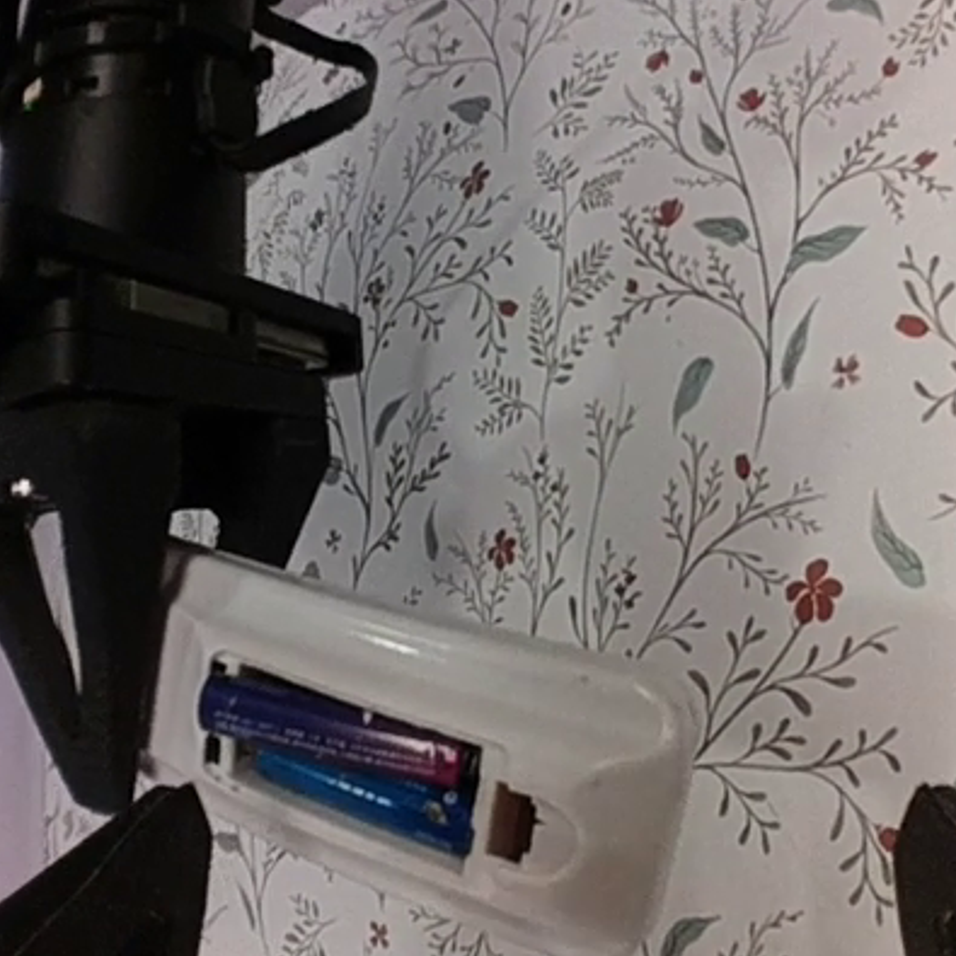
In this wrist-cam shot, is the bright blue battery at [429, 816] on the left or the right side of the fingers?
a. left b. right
a.
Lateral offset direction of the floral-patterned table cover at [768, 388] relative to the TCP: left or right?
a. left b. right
b.
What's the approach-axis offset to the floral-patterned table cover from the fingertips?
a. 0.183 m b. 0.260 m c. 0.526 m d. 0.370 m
a.
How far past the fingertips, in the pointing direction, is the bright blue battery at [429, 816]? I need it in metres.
0.016 m.
